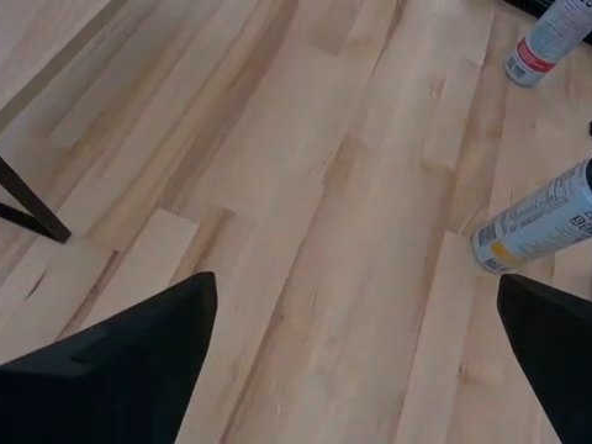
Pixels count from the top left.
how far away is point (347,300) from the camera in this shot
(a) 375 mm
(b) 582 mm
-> (a)
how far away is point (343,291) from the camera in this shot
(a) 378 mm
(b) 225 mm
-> (a)
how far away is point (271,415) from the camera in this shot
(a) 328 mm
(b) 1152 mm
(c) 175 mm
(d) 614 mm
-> (a)
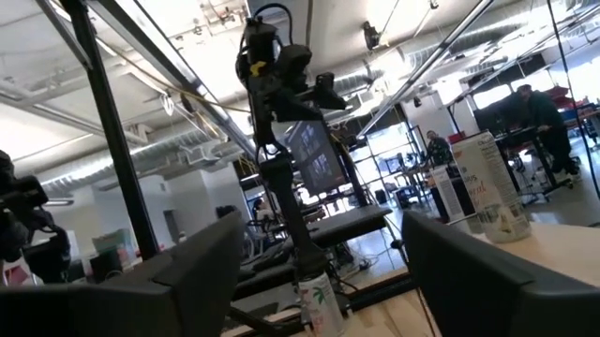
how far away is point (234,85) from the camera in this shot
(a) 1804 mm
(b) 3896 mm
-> (b)
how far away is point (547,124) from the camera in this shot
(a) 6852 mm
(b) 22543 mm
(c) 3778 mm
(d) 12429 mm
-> (c)
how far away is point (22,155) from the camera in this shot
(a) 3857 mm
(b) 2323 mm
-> (a)
